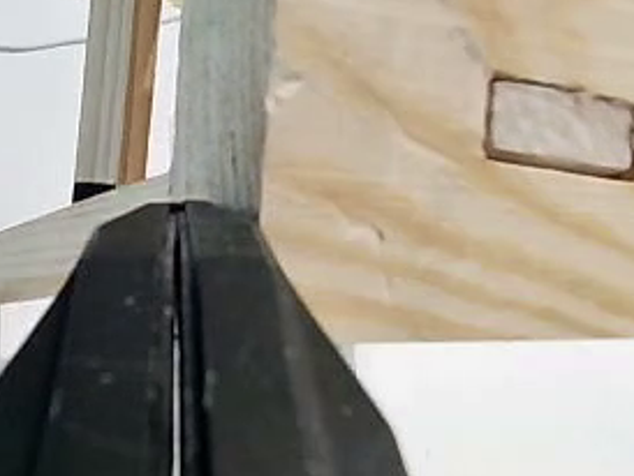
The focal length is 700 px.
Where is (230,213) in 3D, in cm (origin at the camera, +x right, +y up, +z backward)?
(-1.1, 0.3, -8.8)

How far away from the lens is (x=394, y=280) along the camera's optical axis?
4.21 inches

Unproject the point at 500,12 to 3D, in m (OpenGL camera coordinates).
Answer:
(0.028, 0.035, -0.113)

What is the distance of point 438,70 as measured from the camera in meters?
0.108

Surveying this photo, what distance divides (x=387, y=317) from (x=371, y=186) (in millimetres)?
20

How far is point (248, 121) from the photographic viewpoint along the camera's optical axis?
96 millimetres

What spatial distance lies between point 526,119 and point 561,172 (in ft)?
0.035

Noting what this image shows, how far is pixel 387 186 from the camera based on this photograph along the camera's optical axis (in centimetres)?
10.4

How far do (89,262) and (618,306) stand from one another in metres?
0.095

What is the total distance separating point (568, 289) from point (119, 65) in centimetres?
11.5

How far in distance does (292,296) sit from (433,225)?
0.042m

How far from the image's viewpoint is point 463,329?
0.115 meters

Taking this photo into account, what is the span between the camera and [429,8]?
10.6 cm

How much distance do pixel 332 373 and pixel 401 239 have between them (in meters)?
0.043

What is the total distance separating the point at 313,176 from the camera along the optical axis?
9.7 centimetres

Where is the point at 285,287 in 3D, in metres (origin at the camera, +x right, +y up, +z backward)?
(-0.003, -0.005, -0.074)

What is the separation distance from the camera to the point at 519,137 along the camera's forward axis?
0.117 meters

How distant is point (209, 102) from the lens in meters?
0.101
